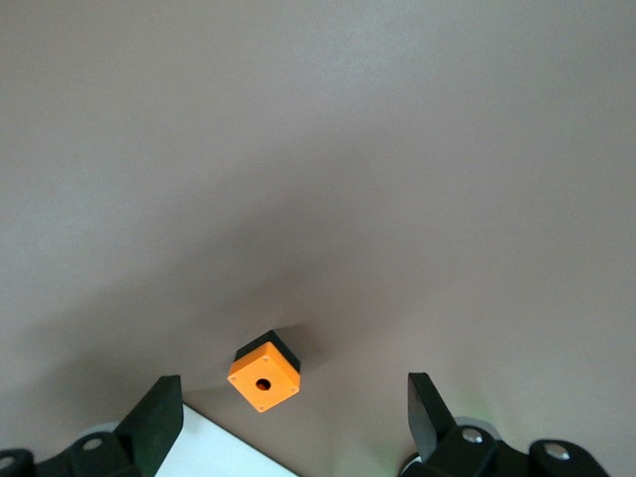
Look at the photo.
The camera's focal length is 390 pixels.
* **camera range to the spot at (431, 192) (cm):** 51
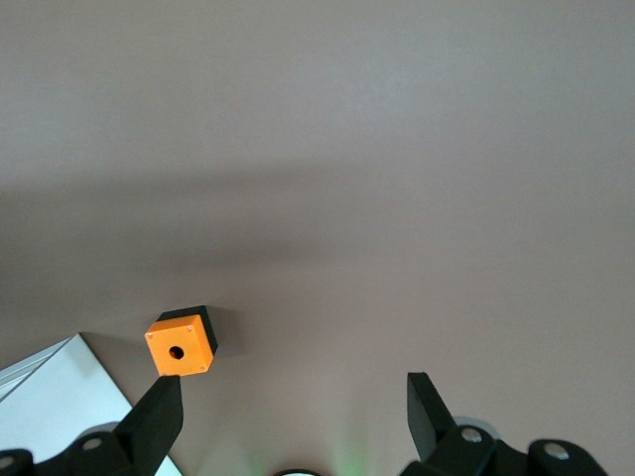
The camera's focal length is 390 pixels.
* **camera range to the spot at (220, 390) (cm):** 64
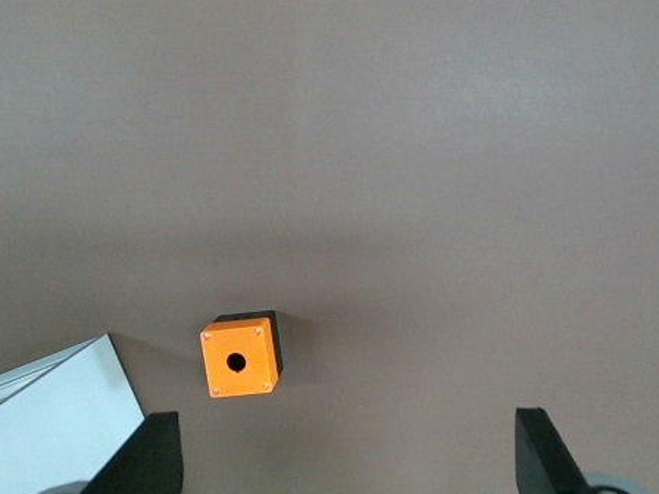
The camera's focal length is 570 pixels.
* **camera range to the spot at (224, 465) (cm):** 75
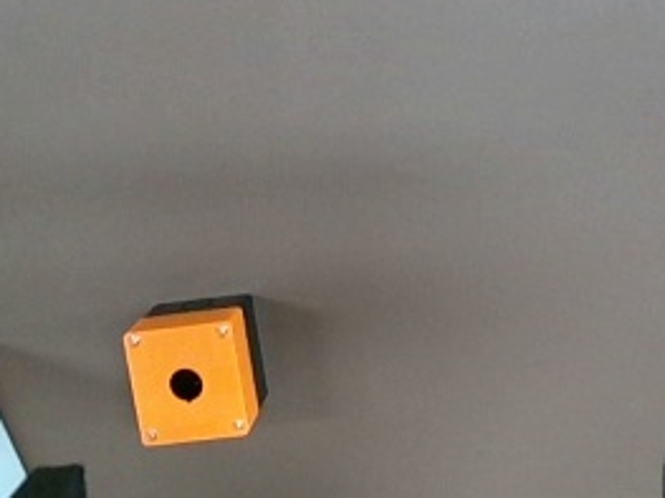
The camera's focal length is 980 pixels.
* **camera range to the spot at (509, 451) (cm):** 71
